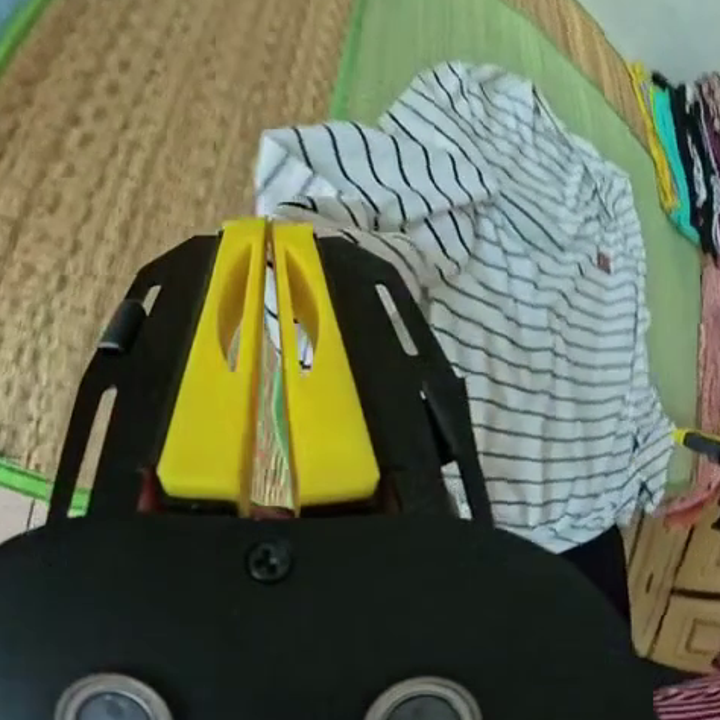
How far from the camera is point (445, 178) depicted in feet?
1.191

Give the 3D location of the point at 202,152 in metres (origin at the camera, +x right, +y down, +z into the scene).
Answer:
(-0.104, -0.137, 0.248)

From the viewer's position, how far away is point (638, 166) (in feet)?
2.461

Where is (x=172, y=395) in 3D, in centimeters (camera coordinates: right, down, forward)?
(-3.3, 0.8, 7.3)

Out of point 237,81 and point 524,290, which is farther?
point 524,290

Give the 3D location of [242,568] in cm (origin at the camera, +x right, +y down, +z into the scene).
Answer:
(-1.4, 2.9, 5.4)

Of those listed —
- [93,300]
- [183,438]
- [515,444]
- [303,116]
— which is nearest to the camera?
[183,438]

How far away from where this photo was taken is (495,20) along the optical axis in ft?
1.551

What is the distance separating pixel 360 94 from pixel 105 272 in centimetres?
26.7

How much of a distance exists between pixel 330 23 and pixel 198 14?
13.3cm

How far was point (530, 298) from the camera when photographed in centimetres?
44.2

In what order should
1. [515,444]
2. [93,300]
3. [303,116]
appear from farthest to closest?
1. [515,444]
2. [303,116]
3. [93,300]

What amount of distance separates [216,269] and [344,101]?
0.981 feet

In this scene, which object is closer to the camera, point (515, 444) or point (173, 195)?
point (173, 195)

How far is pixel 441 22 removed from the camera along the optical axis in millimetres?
402

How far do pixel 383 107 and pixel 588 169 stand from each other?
0.403 metres

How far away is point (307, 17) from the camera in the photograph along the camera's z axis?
0.295m

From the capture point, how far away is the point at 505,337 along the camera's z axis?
410 mm

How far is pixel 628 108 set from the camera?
0.760 metres

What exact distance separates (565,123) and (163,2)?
0.590 meters

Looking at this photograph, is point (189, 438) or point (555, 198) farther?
point (555, 198)

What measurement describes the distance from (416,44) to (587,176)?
0.345 m

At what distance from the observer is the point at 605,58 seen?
71.7cm
